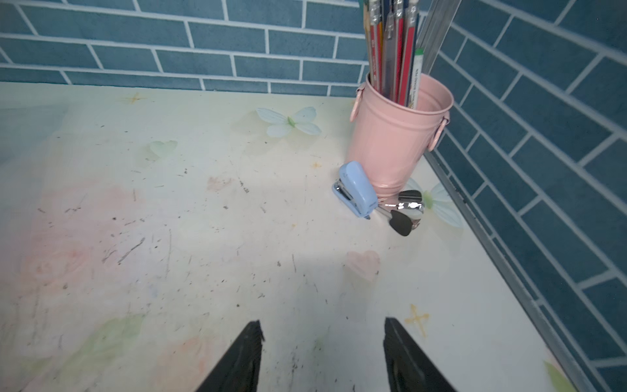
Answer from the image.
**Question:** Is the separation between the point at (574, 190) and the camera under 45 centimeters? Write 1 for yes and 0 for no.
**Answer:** 1

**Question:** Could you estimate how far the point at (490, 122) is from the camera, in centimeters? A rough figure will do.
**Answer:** approximately 34 centimeters

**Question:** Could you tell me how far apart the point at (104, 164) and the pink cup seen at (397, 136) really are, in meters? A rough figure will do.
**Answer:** approximately 0.35 meters

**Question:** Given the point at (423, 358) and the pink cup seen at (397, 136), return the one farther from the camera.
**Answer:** the pink cup seen at (397, 136)

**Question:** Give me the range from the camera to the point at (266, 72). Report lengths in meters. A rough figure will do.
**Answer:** approximately 0.43 meters

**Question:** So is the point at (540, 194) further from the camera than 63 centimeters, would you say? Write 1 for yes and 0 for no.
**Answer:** 0

